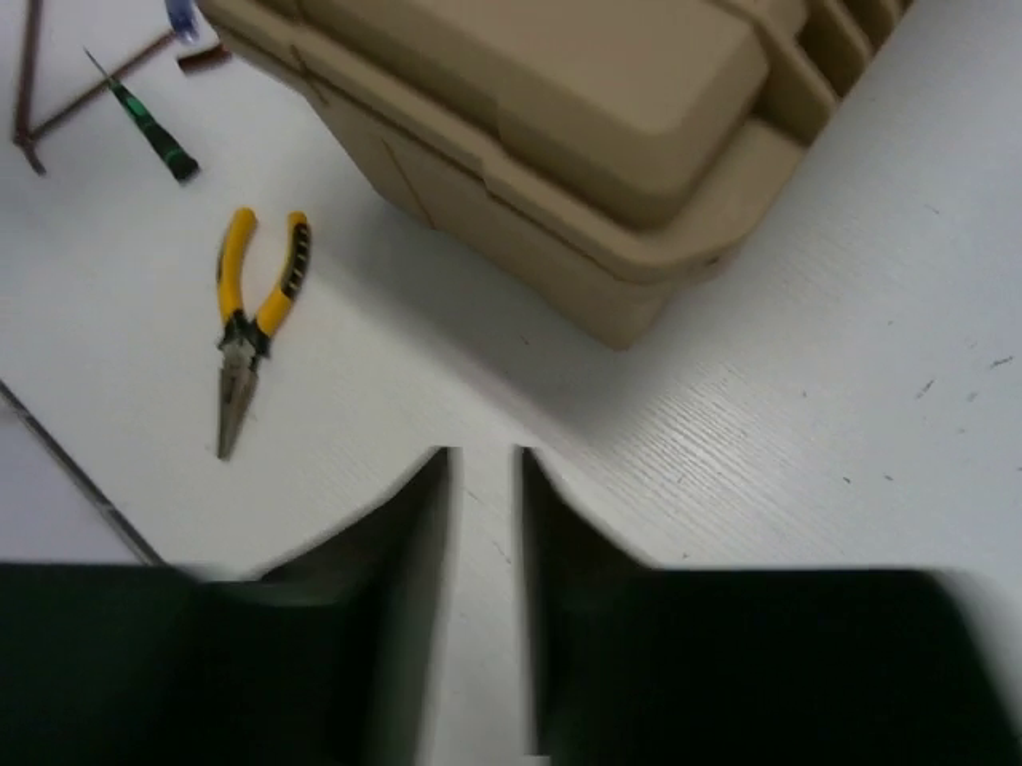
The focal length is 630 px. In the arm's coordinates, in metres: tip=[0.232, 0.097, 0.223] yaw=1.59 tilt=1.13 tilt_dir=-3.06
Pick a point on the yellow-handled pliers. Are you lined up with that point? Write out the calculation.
Yellow-handled pliers: pixel (246, 339)
Spot straight below the gripper: (545, 510)
Gap right in the picture ≈ -0.189 m
Gap up in the picture ≈ 0.106 m
Picture right, in the arm's axes = (cos(yaw), sin(yaw)) = (cos(1.59), sin(1.59)) = (-0.019, 1.000)
Picture up, in the arm's axes = (-sin(yaw), cos(yaw)) = (-1.000, -0.019)
Move = gap right × picture right + gap up × picture up = -0.189 × (-0.019, 1.000) + 0.106 × (-1.000, -0.019) = (-0.102, -0.191) m
New position = tip + move = (0.232, 0.097) + (-0.102, -0.191) = (0.130, -0.094) m
Length of the move = √((-0.102)² + (-0.191)²) = 0.217 m
Lined up (within 0.02 m)? 0.217 ≥ 0.02, so no
